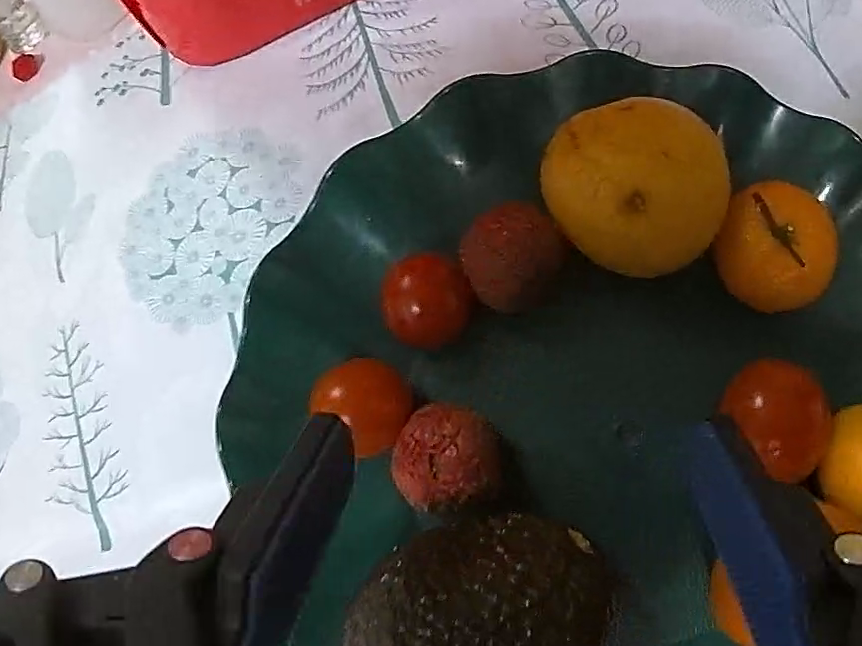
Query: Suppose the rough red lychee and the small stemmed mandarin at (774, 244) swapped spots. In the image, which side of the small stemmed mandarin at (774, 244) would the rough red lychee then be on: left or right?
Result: right
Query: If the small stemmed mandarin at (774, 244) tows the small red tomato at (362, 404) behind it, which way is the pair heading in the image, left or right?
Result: right
